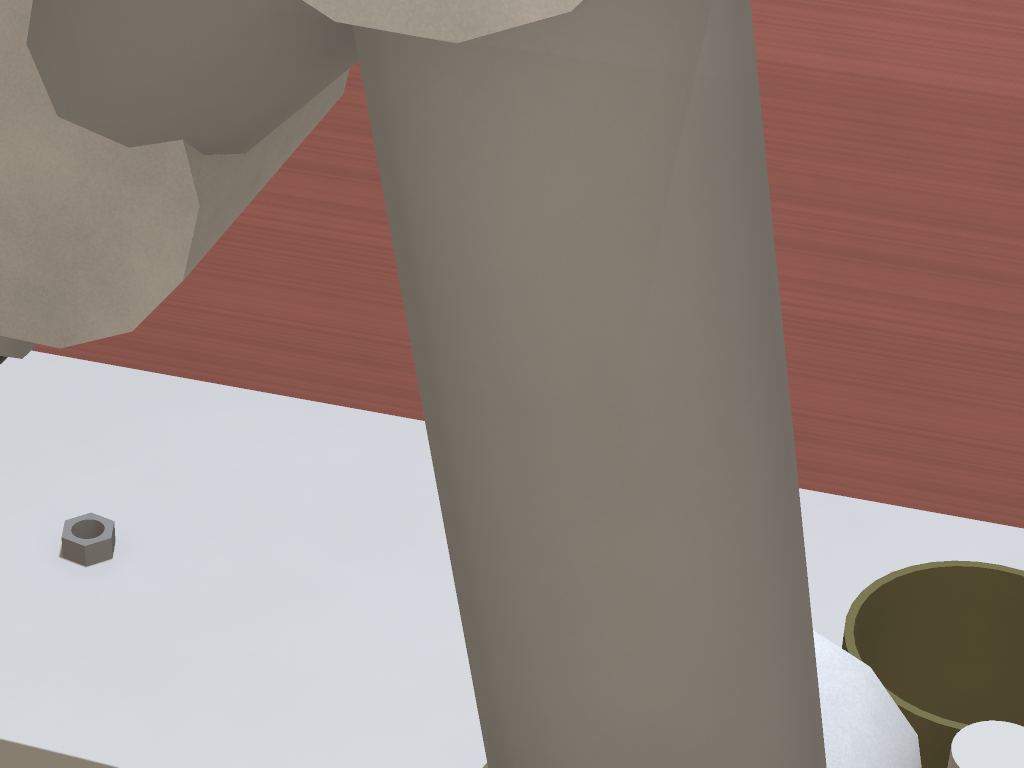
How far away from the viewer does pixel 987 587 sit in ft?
2.776

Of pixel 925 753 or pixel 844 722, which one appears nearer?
pixel 844 722

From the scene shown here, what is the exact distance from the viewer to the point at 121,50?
57.9 cm

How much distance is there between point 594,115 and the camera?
47.8 cm

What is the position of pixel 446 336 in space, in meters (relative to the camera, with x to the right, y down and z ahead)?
(-0.013, -0.010, 0.515)

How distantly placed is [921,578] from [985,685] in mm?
53

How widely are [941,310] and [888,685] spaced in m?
0.321

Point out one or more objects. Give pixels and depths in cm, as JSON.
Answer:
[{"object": "nut", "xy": [88, 539], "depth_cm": 98.4}]

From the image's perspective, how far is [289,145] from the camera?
687mm

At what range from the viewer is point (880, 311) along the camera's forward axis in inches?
45.47

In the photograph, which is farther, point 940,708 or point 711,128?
point 940,708

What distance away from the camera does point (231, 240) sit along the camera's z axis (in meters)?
1.229

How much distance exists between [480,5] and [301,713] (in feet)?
1.669

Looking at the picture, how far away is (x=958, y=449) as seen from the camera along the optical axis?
118.2 centimetres

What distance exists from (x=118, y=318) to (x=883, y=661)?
1.069 feet

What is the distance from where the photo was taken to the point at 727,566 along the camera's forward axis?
53.5 cm

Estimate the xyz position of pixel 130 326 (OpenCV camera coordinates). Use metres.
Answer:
(-0.097, -0.015, 0.647)

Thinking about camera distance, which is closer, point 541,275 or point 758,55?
point 541,275
